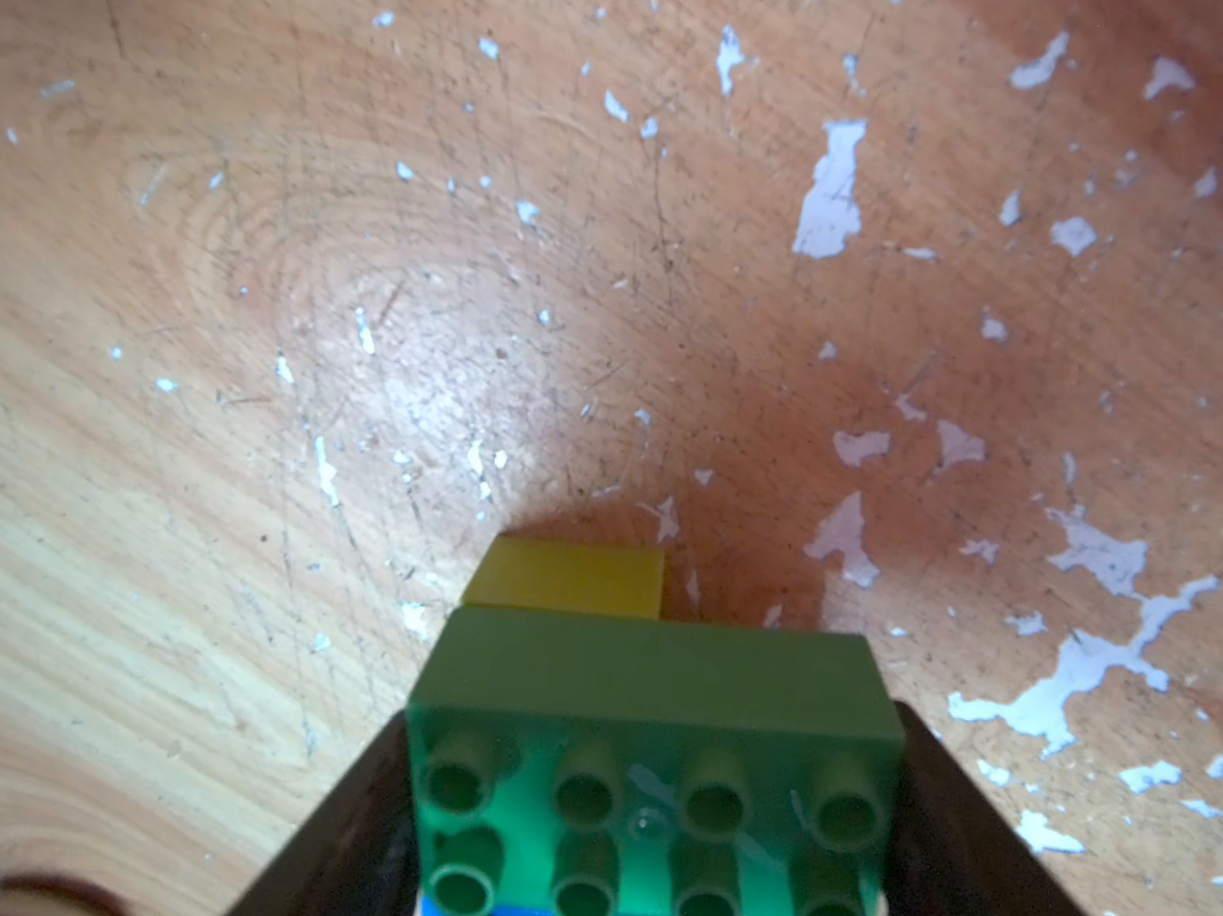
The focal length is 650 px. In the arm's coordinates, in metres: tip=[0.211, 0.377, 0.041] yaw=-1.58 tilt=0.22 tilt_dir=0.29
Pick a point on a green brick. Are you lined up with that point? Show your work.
Green brick: at (696, 753)
Spot straight below the gripper: (660, 743)
Gap right in the image ~ 0.005 m
Gap up in the image ~ 0.011 m
Image right, in the arm's axes = (cos(yaw), sin(yaw)) = (cos(-1.58), sin(-1.58)) = (-0.009, -1.000)
Image up, in the arm's axes = (-sin(yaw), cos(yaw)) = (1.000, -0.009)
Move = gap right * image right + gap up * image up = 0.005 * (-0.009, -1.000) + 0.011 * (1.000, -0.009) = (0.011, -0.005) m
Target = tip + move = (0.211, 0.377) + (0.011, -0.005) = (0.222, 0.372) m
Length of the move = sqrt(0.011**2 + (-0.005)**2) = 0.012 m
Lined up (within 0.02 m)? 0.012 < 0.02, so yes
